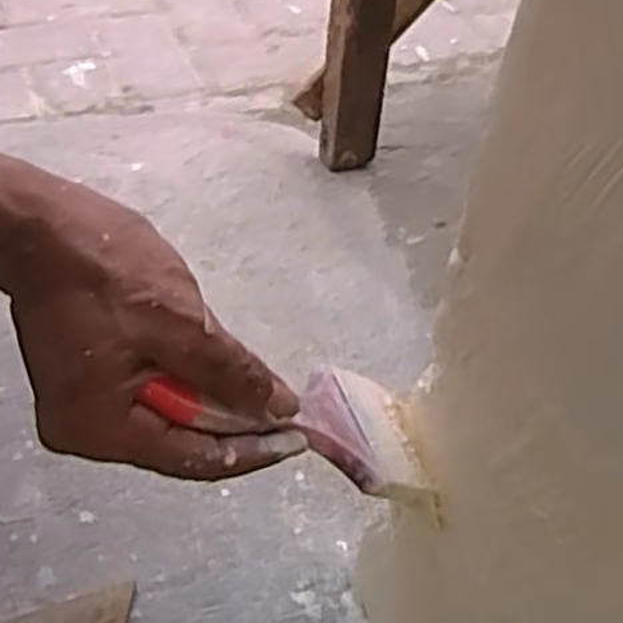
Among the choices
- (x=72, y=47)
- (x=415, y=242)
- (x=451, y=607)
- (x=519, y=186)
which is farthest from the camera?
(x=72, y=47)

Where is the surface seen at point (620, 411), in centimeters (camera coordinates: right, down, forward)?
(9.7, 3.2, 29.7)

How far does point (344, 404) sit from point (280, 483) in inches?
8.82

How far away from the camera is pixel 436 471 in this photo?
0.418 meters

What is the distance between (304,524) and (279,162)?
50.1cm

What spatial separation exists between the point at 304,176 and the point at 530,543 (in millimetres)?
682

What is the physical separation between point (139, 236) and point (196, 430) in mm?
74

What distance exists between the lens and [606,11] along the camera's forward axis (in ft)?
0.878

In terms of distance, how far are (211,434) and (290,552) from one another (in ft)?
0.878

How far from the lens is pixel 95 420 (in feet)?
1.055

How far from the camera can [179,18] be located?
4.195 ft

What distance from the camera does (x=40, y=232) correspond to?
0.310m

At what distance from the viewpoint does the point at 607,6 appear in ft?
0.876

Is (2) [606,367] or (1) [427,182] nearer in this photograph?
(2) [606,367]

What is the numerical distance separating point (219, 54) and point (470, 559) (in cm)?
93.9

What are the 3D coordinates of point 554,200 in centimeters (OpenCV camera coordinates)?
(7.8, -3.5, 30.4)

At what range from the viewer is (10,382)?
0.675 m

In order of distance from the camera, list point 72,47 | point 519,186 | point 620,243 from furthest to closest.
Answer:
1. point 72,47
2. point 519,186
3. point 620,243

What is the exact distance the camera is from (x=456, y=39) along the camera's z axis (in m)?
1.288

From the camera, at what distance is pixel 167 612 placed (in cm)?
54.6

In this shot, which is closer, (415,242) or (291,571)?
(291,571)

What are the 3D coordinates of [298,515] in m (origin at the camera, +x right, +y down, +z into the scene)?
(-0.009, 0.135, 0.606)
